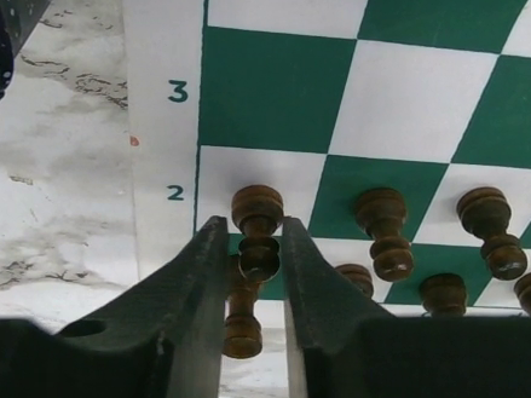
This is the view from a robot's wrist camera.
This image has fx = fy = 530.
<question>How far must the fingertips go to be at the dark pawn at (258, 234)?</question>
<answer>From the end effector fingertips to the dark pawn at (258, 234) it is 0.1 inches.</answer>
